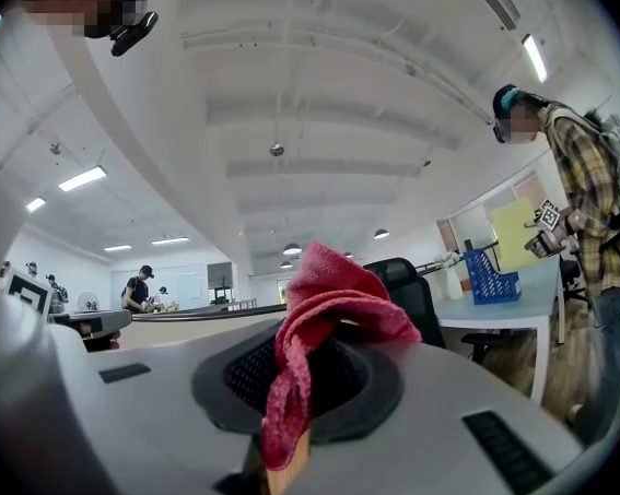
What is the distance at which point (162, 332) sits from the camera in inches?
26.05

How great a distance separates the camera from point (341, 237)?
708.0 cm

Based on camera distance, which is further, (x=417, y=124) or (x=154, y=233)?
(x=154, y=233)

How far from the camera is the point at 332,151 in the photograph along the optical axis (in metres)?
3.24

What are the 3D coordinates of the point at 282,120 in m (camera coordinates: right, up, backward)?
(-0.413, 1.982, -2.160)

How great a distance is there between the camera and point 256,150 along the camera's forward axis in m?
2.82

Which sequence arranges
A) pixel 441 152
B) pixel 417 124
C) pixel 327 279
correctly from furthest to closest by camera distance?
1. pixel 441 152
2. pixel 417 124
3. pixel 327 279

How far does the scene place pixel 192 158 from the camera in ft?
5.51

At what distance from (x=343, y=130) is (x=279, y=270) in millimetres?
5868

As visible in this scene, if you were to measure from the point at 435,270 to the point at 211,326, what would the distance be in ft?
5.04

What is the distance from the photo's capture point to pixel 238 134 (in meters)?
2.37

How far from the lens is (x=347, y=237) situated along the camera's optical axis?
7121 mm

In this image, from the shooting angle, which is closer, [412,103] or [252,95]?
[252,95]

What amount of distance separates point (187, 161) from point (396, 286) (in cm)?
241.4

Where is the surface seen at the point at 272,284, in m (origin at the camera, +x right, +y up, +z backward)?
(-1.570, -1.590, -6.844)

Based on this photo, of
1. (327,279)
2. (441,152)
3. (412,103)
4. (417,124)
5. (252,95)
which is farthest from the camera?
(441,152)

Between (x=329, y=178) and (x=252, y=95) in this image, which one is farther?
(x=329, y=178)

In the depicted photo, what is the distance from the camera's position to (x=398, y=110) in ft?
7.54

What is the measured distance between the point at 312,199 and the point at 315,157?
5.111ft

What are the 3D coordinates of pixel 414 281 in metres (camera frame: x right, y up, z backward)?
(0.644, -0.213, -0.922)

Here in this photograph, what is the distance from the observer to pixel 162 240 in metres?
4.15

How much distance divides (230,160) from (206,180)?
0.96 metres

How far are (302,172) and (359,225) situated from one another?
151.75 inches
